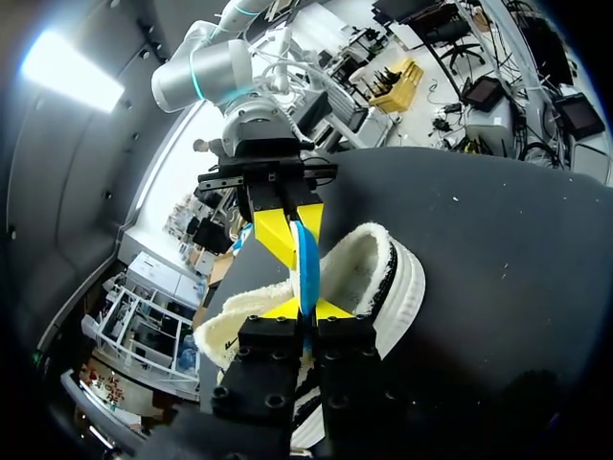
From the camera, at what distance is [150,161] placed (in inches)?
127.03

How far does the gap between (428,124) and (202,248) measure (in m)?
4.090

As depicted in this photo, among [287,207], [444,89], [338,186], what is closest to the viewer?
[287,207]

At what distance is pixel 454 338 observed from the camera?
0.088 metres

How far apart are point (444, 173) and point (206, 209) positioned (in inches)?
187.88

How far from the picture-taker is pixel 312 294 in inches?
3.75

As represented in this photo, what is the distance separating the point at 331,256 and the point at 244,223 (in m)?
1.364

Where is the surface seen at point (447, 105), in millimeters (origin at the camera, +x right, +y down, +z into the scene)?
(1127, -966, 1137)

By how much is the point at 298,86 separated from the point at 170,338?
12.413 feet

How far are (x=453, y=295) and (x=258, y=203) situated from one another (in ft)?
0.506

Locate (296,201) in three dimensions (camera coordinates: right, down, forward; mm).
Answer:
(-9, -18, 152)

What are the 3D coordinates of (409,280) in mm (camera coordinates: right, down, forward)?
(62, 34, 110)

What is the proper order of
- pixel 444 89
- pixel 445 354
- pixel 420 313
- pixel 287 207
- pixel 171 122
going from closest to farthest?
pixel 445 354
pixel 420 313
pixel 287 207
pixel 444 89
pixel 171 122

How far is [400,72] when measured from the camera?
5.066ft

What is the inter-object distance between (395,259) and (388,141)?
6.004 ft

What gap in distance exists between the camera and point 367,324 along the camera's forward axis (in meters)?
0.078

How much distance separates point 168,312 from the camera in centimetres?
263.6

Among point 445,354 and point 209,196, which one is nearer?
point 445,354

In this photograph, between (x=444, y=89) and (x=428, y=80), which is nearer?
(x=444, y=89)

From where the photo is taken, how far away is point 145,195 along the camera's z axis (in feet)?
11.720

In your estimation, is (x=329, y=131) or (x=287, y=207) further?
(x=329, y=131)

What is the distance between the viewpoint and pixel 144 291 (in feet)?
8.965

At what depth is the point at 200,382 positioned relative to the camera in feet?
1.197
